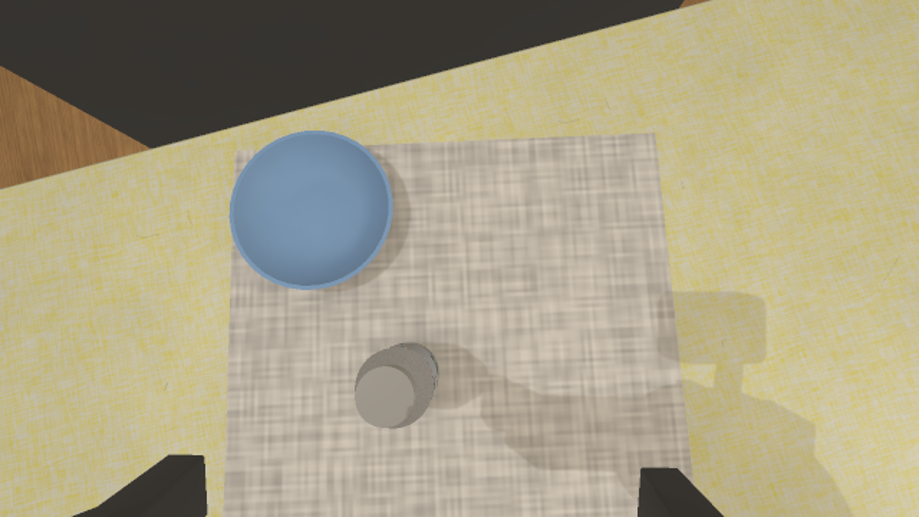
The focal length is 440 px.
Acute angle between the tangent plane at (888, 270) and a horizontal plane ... 0°
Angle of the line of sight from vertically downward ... 8°
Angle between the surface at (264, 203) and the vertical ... 55°
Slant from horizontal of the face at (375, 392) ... 0°
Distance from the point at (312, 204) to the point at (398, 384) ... 17.3cm
